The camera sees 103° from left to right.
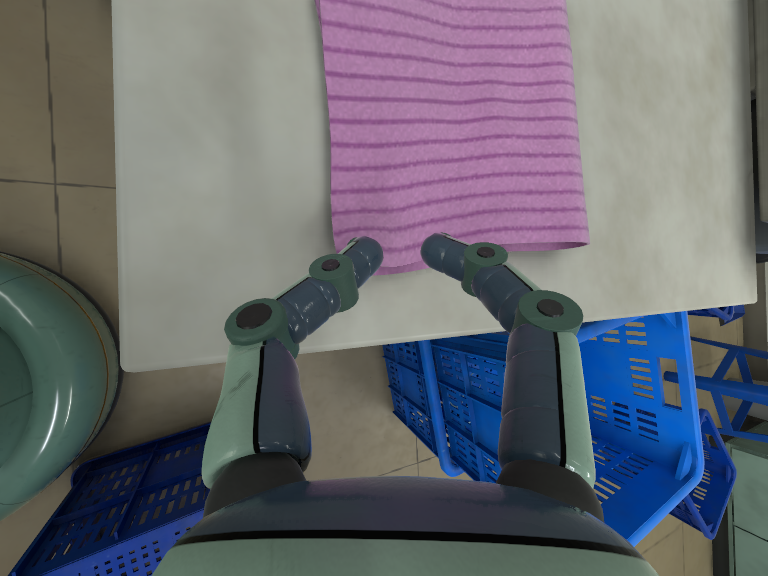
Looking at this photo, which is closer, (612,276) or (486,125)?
(486,125)

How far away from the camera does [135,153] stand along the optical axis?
11.3 cm

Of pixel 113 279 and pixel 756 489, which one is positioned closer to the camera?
pixel 113 279

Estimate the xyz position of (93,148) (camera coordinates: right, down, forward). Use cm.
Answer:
(-61.0, -29.3, 63.9)

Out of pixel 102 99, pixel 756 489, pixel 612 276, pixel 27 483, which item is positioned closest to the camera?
pixel 612 276

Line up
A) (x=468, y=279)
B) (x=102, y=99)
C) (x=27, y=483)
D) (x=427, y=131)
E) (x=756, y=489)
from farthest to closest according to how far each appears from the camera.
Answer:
1. (x=756, y=489)
2. (x=102, y=99)
3. (x=27, y=483)
4. (x=427, y=131)
5. (x=468, y=279)

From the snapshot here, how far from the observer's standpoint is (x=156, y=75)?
0.12 m

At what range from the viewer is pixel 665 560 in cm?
155.5

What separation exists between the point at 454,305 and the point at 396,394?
0.81 metres

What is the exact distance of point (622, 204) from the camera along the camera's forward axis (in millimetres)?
244

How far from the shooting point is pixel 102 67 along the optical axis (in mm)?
647

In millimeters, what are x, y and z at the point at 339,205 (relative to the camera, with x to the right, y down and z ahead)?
(-21, -38, 140)

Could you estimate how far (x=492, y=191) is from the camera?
6.83 inches

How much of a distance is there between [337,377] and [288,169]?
781mm

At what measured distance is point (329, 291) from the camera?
73 millimetres

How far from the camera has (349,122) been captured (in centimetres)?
14.4

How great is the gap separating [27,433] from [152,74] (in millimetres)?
648

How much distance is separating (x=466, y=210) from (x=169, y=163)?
14.0cm

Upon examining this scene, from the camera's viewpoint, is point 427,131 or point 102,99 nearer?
point 427,131

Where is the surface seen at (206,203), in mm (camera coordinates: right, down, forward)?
(-71, -34, 122)

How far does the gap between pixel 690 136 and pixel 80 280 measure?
3.242 feet

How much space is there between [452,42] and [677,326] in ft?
2.07

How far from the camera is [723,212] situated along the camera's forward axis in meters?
0.32
